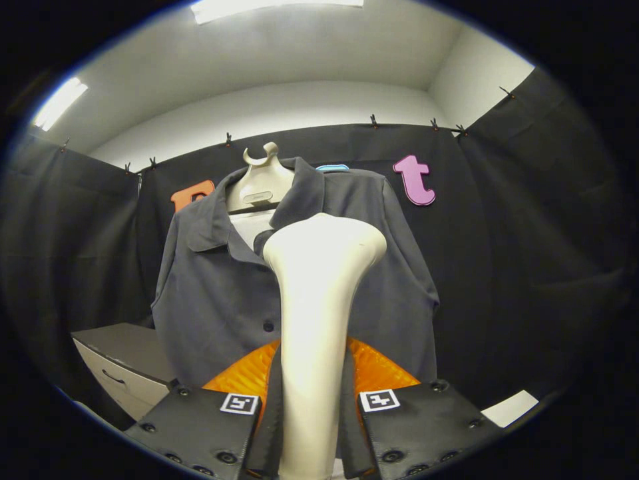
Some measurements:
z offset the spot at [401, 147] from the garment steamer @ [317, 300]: 90.8 cm
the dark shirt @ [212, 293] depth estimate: 31.3 cm
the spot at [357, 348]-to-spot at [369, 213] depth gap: 22.0 cm
